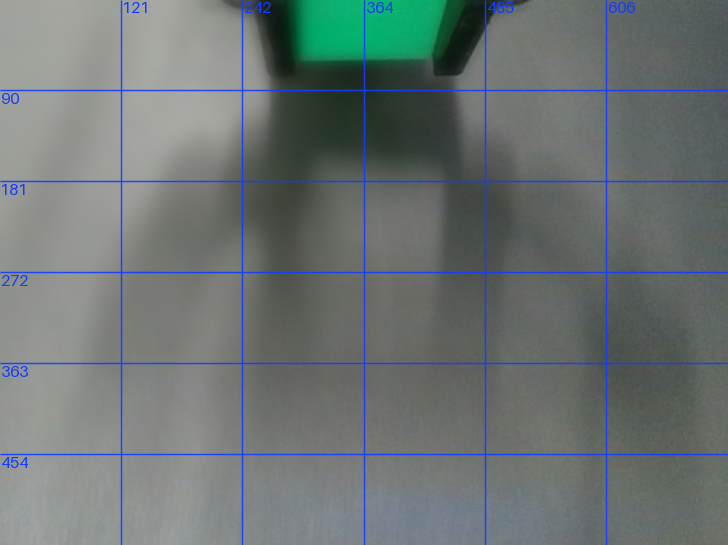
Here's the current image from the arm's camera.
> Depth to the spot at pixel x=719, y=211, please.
16.4 cm from the camera.
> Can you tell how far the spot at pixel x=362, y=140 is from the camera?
About 15.9 cm.
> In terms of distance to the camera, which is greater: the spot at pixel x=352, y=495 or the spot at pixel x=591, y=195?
The spot at pixel x=591, y=195 is deeper.
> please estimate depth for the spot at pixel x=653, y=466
14.2 cm from the camera.
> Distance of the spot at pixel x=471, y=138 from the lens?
It's about 16.3 cm away.
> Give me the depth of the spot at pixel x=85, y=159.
The depth is 14.7 cm.
